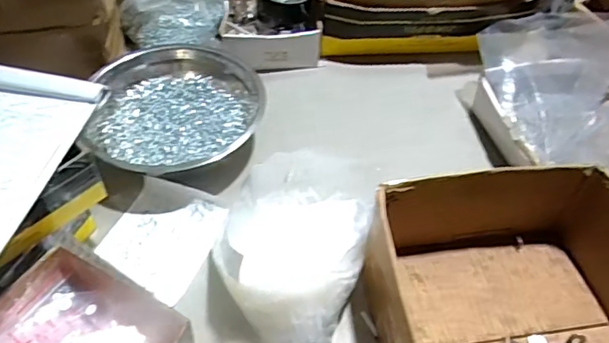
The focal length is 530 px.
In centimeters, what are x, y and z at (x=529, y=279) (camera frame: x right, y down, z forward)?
(24.8, 11.9, 61.1)

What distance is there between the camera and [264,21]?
2.917 ft

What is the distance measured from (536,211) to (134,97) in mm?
548

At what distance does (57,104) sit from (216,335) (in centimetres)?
29.9

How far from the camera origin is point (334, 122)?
77.5 cm

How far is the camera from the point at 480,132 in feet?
2.553

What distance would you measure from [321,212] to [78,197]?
26.3cm

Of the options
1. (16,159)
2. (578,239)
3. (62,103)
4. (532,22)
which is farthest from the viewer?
(532,22)

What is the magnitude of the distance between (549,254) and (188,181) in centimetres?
44.1

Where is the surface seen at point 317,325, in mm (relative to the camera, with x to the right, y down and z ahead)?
(12, 151, 528)

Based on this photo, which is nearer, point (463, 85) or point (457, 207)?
point (457, 207)

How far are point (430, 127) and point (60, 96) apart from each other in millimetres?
501

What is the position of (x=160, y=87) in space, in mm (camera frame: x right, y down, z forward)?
(-217, -126, 776)

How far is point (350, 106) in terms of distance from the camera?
79.6cm

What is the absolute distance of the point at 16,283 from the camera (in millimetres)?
512

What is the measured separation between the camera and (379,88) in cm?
82.5

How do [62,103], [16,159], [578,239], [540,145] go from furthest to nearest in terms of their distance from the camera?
[540,145] → [578,239] → [62,103] → [16,159]

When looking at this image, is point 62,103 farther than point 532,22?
No

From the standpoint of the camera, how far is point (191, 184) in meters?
0.666

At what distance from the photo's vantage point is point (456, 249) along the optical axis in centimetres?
63.6

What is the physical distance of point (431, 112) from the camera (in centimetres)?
80.2

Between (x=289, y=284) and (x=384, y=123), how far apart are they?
0.343m

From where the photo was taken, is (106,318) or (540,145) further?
(540,145)
